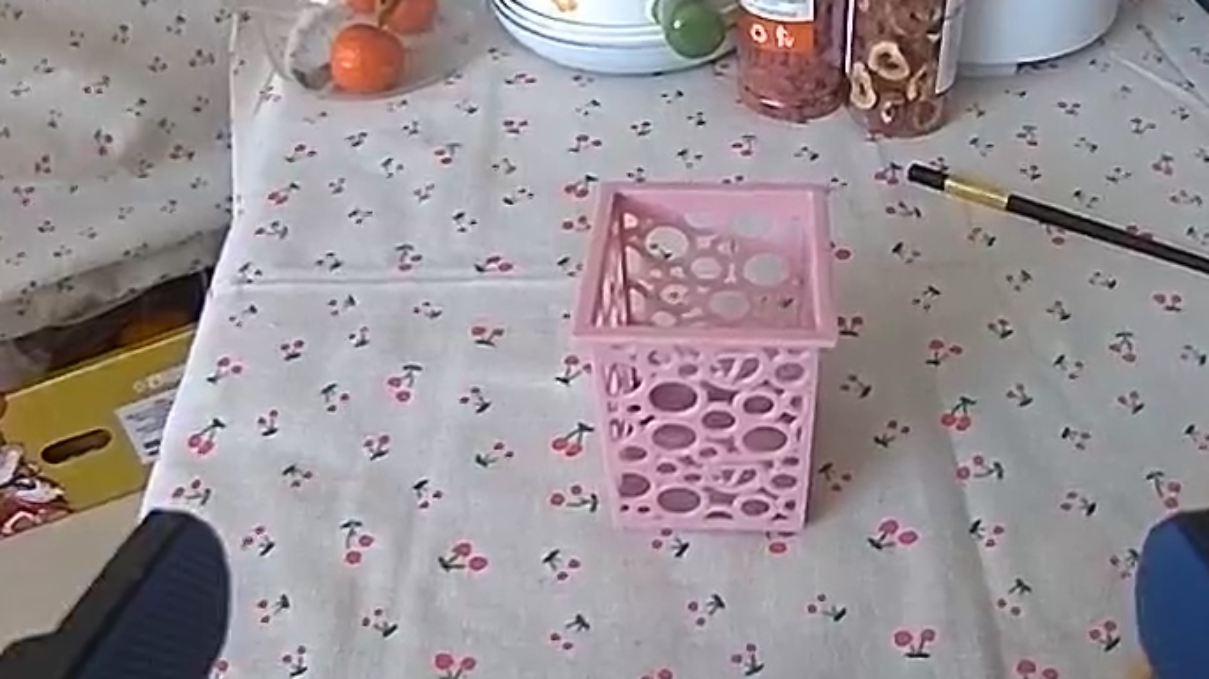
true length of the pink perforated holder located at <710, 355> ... 120 millimetres
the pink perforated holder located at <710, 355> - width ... 71 millimetres
